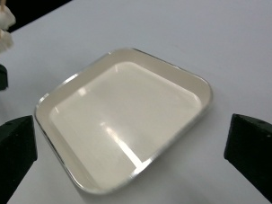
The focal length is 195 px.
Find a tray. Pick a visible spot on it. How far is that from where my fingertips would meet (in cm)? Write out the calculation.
Where the fingertips would meet: pixel (127, 122), depth ~ 11.2 cm
Tray: pixel (124, 121), depth ~ 19.8 cm
Forward = object depth - fingertip depth = 19.8 - 11.2 = 8.6 cm
Right of the fingertips ~ 0.4 cm
Down from the fingertips ~ 0.5 cm
Distance = sqrt(forward**2 + right**2 + down**2) = sqrt(8.6**2 + 0.4**2 + 0.5**2) = 8.6 cm
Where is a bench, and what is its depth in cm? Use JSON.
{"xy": [237, 54], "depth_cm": 22.2}
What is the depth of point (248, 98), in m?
0.180
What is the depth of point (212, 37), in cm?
25.5
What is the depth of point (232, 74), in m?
0.205
